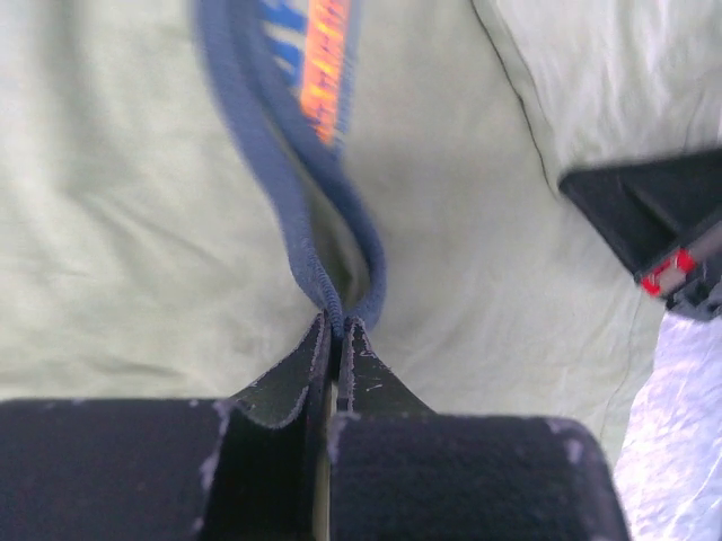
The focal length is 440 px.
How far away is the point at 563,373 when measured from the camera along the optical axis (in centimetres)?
28.6

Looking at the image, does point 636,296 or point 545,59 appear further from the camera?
point 636,296

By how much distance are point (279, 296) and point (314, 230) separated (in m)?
0.037

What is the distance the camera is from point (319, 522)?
0.273ft

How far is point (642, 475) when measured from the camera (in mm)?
337

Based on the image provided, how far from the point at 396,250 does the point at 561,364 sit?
0.142 meters

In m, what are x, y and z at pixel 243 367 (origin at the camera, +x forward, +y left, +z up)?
(0.222, 0.058, -0.048)

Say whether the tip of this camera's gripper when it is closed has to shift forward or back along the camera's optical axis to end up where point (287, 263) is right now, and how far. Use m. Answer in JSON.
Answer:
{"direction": "forward", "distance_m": 0.065}

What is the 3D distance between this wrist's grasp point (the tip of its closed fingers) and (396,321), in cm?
9.5

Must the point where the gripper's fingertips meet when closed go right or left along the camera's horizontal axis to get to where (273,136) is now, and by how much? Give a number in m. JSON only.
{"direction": "left", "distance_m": 0.032}

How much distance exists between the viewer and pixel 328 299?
0.156 m

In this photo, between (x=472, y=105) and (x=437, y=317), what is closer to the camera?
(x=472, y=105)

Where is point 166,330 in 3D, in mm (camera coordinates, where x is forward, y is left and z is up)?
(206, 90, -27)

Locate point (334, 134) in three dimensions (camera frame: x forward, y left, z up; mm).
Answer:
(206, 12, 65)

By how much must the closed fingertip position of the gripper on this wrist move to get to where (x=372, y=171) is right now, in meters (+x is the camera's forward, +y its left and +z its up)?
(0.067, -0.012, 0.067)

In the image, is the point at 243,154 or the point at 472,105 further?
the point at 472,105

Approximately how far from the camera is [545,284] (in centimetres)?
26.4

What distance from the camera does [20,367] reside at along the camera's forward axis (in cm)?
19.2

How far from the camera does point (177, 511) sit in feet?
0.098

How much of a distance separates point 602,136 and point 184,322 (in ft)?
0.812

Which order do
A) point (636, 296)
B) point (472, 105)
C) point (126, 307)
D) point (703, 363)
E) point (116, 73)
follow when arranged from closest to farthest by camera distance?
point (116, 73)
point (126, 307)
point (472, 105)
point (636, 296)
point (703, 363)

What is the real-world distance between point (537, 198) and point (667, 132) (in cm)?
9.7

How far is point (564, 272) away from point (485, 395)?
0.292 feet

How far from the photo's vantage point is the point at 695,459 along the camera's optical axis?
35.2 cm

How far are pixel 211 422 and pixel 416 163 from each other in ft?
0.664

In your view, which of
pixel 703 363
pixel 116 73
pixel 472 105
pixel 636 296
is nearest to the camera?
pixel 116 73

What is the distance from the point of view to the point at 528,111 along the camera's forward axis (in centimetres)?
23.3
